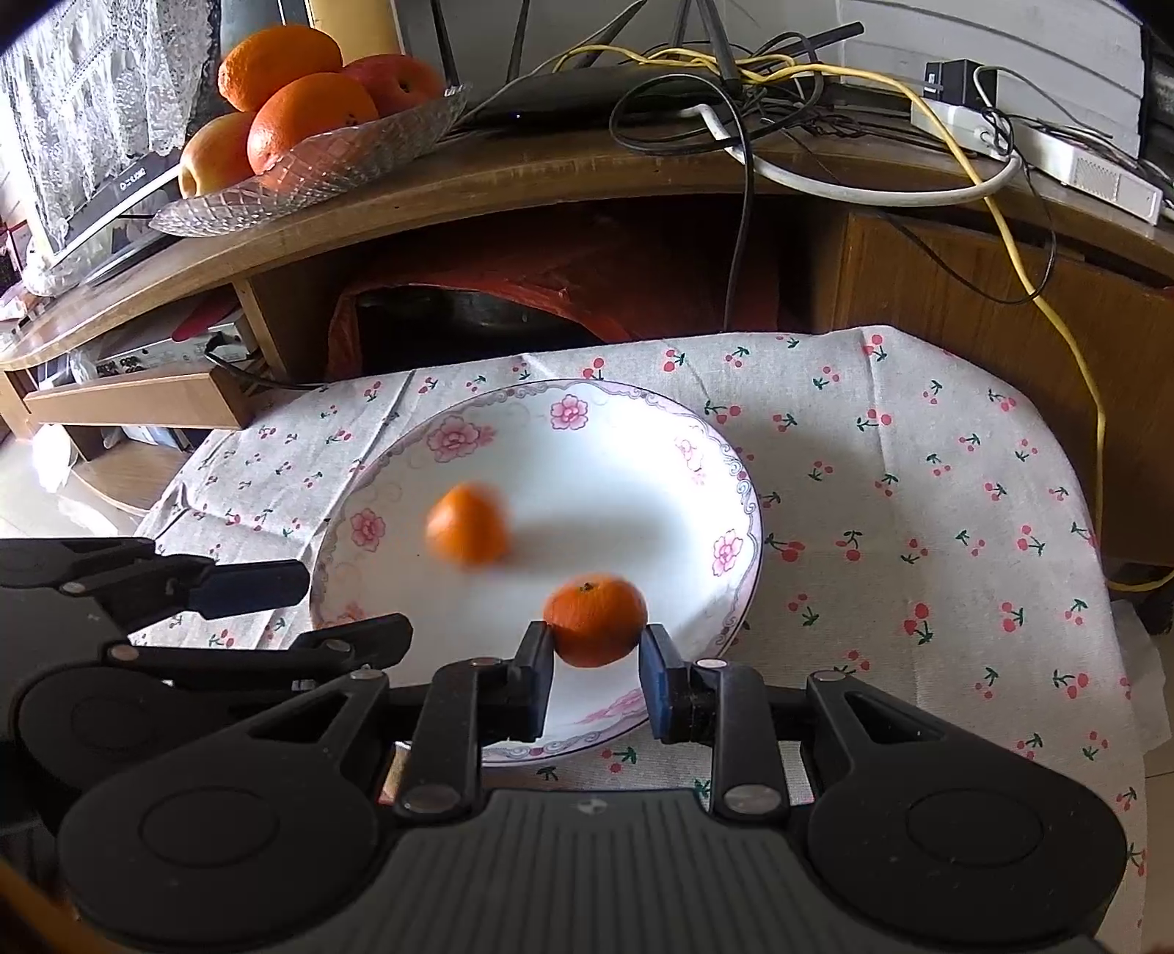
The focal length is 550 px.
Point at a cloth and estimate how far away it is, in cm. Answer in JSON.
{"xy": [931, 558], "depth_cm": 20.3}
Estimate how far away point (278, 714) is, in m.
0.071
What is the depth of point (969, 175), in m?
0.194
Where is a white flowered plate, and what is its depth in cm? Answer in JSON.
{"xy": [609, 475], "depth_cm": 25.5}
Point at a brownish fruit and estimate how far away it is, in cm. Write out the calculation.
Location: (596, 614)
Endpoints: (581, 577), (613, 661)
Span in pixels = √((613 - 581)² + (661 - 577)²) = 90 px
Physical span ≈ 2.5 cm
Distance = focal length × physical span / span in pixels = 550 × 2.5 / 90 = 15.3 cm
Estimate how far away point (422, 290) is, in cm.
38.8
